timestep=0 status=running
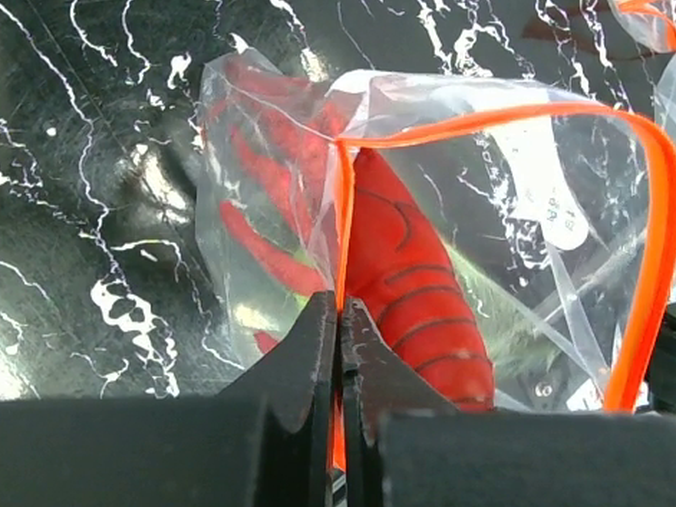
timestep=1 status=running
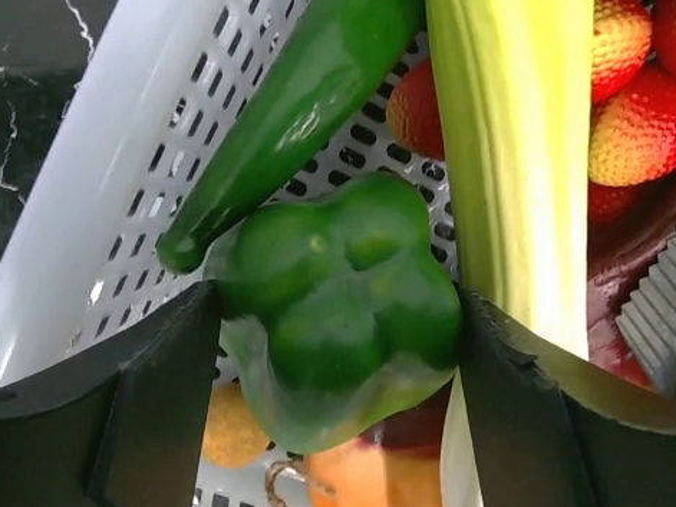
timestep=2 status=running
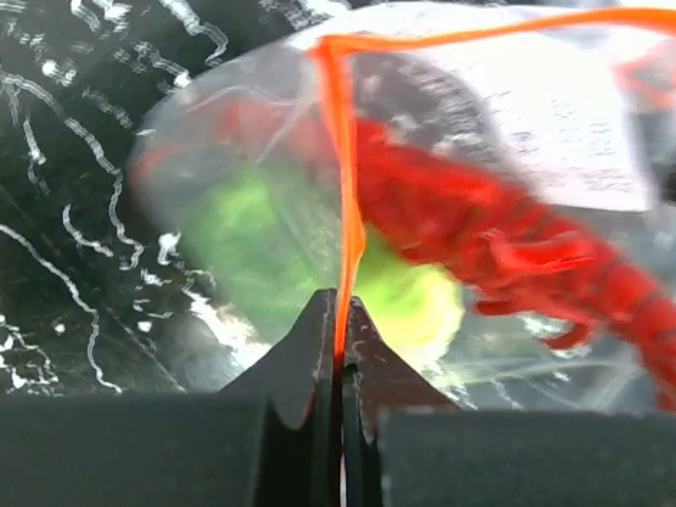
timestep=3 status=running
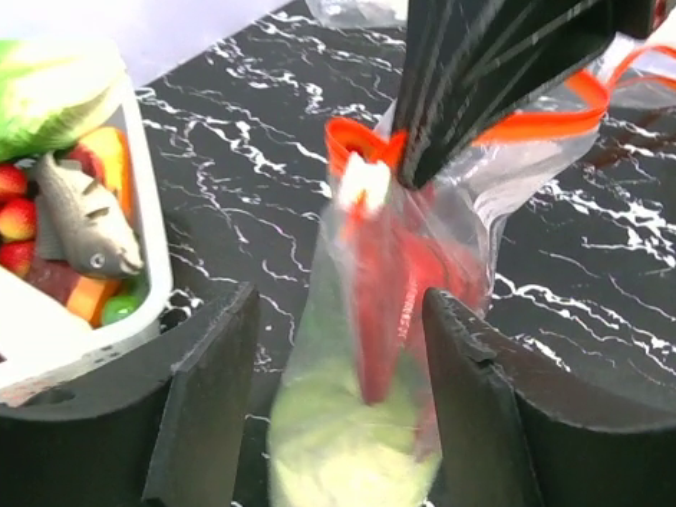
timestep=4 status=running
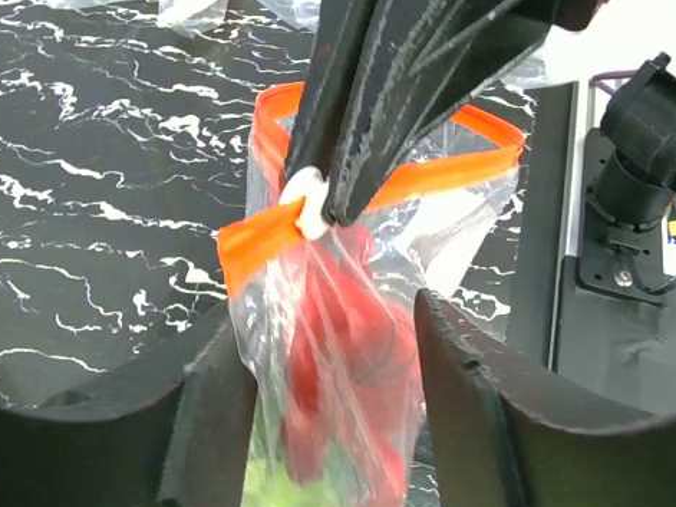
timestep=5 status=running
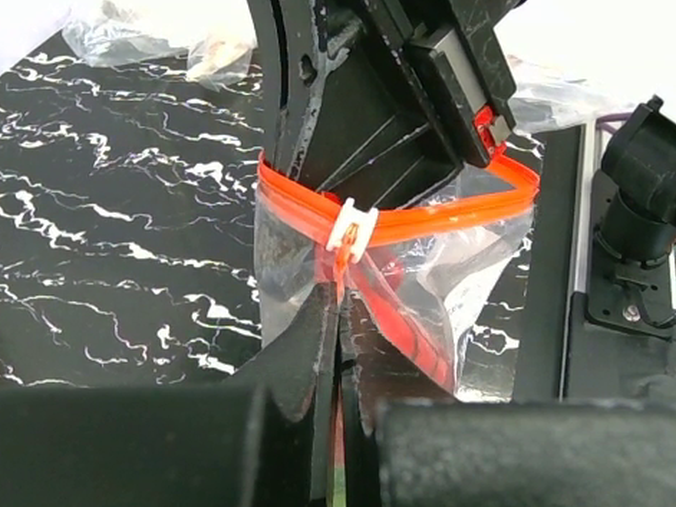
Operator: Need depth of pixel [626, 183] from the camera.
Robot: 44.6 centimeters
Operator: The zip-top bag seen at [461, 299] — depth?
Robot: 19.2 centimeters
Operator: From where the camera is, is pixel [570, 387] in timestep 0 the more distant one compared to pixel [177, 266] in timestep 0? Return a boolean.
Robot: True
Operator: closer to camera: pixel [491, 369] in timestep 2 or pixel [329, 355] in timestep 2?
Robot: Pixel [329, 355] in timestep 2
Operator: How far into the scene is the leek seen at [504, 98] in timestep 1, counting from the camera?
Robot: 11.4 centimeters
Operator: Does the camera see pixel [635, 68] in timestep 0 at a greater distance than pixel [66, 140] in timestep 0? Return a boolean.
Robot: True
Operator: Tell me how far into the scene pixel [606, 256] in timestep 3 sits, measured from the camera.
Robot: 48.4 centimeters
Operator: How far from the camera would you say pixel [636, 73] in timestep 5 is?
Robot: 66.6 centimeters
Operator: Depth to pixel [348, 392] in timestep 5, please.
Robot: 8.4 centimeters
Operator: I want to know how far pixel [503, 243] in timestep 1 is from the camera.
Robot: 12.4 centimeters
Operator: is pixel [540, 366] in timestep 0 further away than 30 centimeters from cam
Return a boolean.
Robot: True
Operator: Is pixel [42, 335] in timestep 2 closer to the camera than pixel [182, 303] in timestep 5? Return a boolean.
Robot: True
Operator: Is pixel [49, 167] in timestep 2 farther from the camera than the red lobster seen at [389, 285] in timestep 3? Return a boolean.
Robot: True
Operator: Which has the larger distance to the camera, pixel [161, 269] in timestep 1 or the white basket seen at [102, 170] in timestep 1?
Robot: Pixel [161, 269] in timestep 1
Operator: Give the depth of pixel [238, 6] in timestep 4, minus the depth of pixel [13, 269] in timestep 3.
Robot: 20.2 centimeters
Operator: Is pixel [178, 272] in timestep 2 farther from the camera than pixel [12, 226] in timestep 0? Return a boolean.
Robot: True
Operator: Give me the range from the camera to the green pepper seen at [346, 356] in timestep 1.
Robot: 12.0 centimeters
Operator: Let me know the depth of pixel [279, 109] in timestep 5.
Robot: 18.2 centimeters
